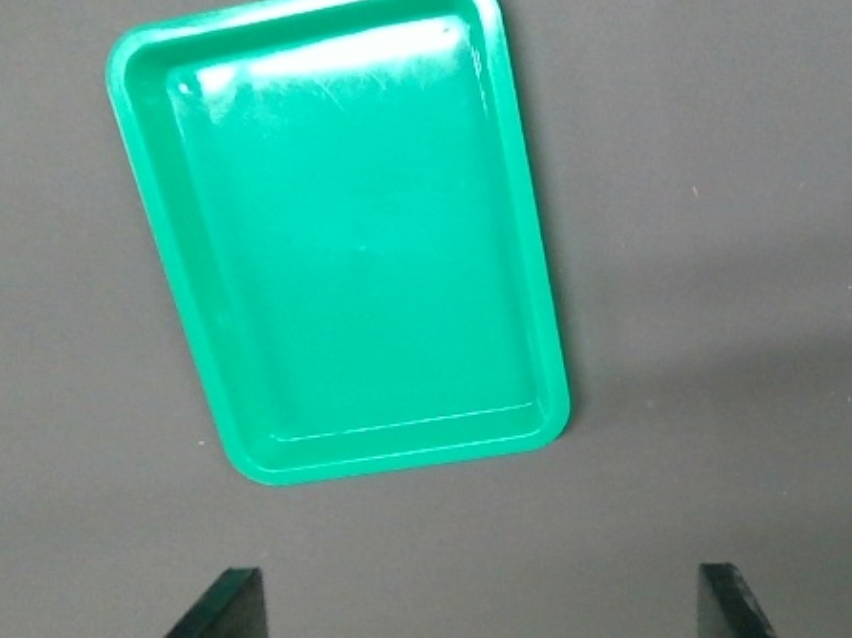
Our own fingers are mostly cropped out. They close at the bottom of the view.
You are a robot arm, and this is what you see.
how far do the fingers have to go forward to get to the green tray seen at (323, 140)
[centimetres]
36.8
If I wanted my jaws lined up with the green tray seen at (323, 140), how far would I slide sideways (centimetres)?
left: 13.5
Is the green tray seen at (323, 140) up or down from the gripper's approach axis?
up
